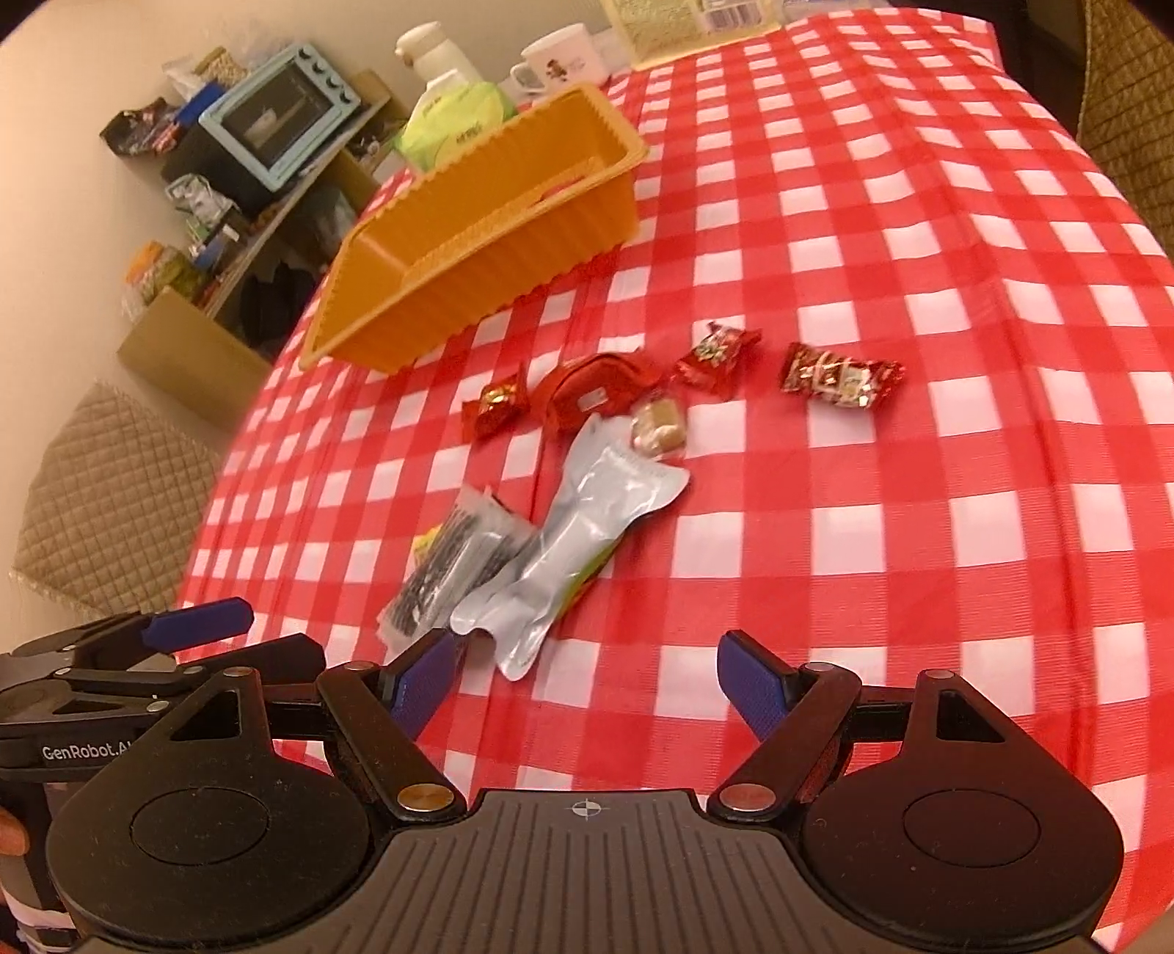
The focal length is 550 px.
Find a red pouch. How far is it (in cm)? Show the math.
Location: (580, 389)
Endpoints: (584, 358), (607, 415)
Apparent size = √((607 - 584)² + (415 - 358)²) = 61 px
Actual size ≈ 3.0 cm
Distance = focal length · actual size / apparent size = 550 · 3.0 / 61 = 27.0 cm
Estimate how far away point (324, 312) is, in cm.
37.7
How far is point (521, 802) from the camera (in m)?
0.06
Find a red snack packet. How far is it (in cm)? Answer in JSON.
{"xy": [711, 365], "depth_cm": 24.2}
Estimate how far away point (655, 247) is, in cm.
31.6
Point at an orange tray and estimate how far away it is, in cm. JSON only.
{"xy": [527, 166], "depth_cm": 41.8}
